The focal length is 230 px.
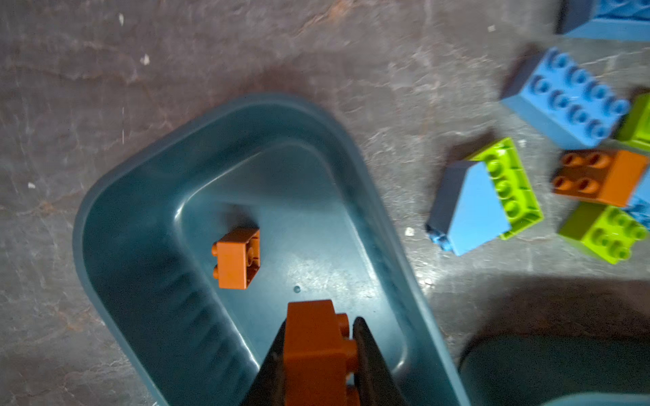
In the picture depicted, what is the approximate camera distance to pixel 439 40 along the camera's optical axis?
16.2cm

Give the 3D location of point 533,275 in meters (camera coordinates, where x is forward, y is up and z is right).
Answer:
(0.188, -0.057, 0.174)

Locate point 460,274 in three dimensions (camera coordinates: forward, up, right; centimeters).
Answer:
(18.9, -5.6, 11.4)

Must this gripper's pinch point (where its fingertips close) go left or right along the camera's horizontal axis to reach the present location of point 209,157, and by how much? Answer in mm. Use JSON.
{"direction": "left", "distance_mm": 70}

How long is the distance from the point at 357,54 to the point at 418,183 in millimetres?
100

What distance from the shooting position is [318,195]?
0.176 meters

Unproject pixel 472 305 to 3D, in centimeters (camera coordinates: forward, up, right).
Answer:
(19.3, -8.3, 12.7)

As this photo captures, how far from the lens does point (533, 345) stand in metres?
0.177

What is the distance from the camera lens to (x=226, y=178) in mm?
175

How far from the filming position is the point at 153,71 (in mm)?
169

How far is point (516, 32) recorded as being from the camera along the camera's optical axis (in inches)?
6.28

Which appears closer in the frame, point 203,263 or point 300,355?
point 300,355

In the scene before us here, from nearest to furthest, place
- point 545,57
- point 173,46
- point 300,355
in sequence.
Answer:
point 300,355, point 545,57, point 173,46

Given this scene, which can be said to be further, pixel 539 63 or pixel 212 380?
pixel 212 380

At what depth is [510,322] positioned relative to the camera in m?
0.195

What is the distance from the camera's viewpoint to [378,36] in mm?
162

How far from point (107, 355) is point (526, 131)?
15.46 inches

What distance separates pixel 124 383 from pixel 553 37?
1.439 ft

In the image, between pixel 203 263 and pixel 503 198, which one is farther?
pixel 203 263

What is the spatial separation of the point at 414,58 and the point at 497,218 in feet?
0.387

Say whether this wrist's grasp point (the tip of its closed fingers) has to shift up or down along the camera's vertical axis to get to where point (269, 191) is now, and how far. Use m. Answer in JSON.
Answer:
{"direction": "up", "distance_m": 0.058}

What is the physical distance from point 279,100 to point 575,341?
0.283m

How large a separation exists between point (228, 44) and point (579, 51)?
249 mm

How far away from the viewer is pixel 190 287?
180mm

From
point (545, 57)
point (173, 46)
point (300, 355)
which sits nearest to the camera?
point (300, 355)

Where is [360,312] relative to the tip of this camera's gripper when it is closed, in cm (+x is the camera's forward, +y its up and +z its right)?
(9.6, -3.6, 3.2)

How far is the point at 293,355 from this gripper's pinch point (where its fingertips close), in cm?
2.7
